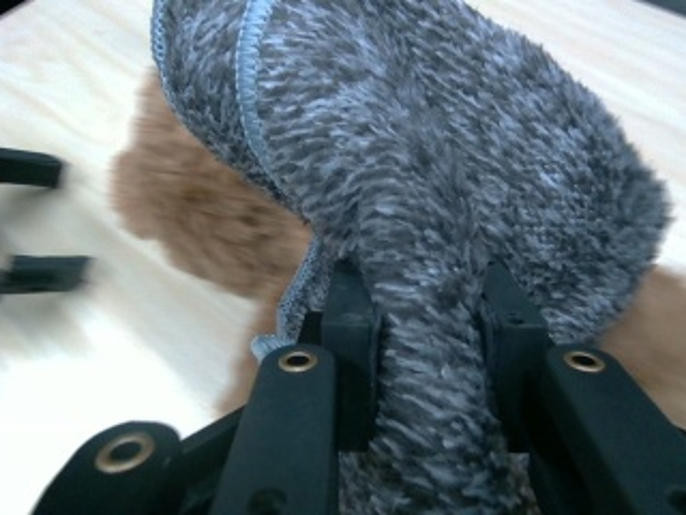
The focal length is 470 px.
Please compare point (622, 121) and the cloth at (425, 162) and say which is nearer to the camera.
=> cloth at (425, 162)
Give me the direct distance from the cloth at (425, 162) to point (414, 247). Give it in mm.
=> 20
Estimate the camera's range to point (76, 440). Give it in mm.
=> 250
Relative to point (414, 247), how far back does point (39, 359) sit? Give it in mm.
=> 189
Which sits further from the lens, point (371, 423) or point (48, 449)?
=> point (48, 449)
